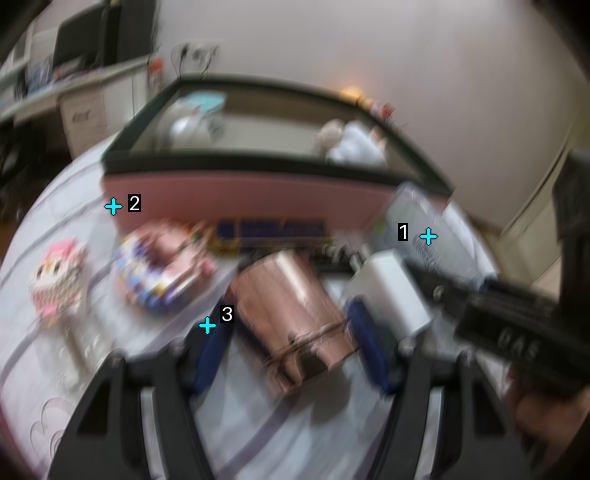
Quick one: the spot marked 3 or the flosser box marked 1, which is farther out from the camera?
The flosser box marked 1
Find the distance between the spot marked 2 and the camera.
11.1 centimeters
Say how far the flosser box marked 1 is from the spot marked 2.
20.0 centimeters
